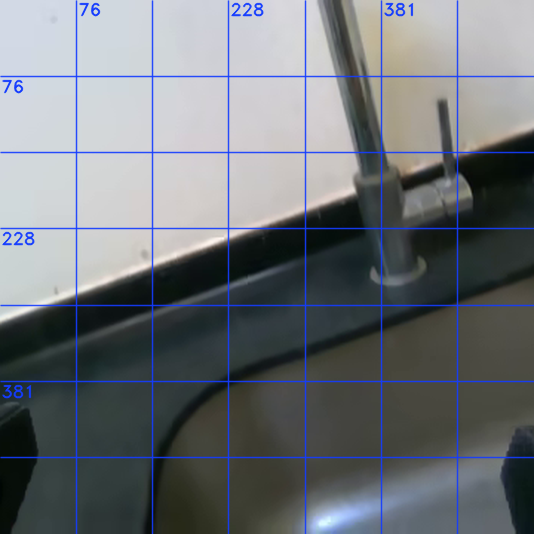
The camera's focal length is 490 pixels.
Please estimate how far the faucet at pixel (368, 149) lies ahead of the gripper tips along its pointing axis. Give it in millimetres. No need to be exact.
roughly 300 mm
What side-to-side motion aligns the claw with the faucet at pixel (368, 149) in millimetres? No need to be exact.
70 mm right
